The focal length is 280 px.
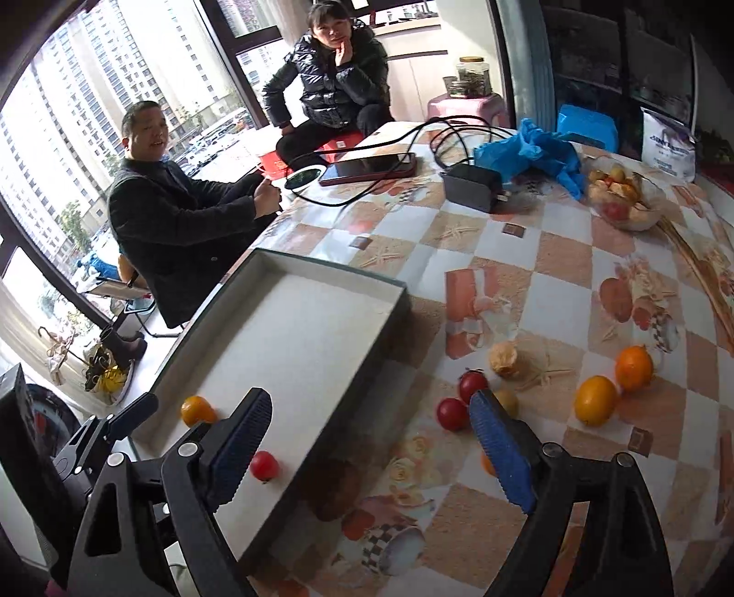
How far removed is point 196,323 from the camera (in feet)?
0.923

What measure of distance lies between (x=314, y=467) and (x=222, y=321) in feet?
0.698

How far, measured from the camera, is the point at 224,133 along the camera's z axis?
2.317 m

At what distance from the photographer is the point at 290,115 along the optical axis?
1134mm

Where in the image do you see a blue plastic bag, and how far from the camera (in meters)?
(532, 152), 0.271 meters

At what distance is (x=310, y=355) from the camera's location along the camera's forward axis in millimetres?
254

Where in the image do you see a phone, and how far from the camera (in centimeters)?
(369, 167), 42.3 centimeters

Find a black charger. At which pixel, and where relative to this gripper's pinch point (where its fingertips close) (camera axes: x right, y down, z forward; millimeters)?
(472, 185), offset (116, -182, 155)

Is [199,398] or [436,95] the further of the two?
[436,95]

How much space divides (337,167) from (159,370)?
1.423 ft

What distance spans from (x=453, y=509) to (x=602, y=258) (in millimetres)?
277

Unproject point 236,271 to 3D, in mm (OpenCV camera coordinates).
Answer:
(-162, -51, 312)

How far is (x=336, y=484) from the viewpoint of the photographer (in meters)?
0.183

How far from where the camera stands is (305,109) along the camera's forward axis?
3.805ft

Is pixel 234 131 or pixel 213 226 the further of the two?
pixel 234 131

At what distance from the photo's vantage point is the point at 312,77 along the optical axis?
0.931 metres

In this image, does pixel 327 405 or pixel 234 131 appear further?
pixel 234 131

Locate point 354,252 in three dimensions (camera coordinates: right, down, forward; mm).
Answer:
(-17, -70, 320)

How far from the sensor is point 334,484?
0.600 ft

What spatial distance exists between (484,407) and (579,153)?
1.654 ft
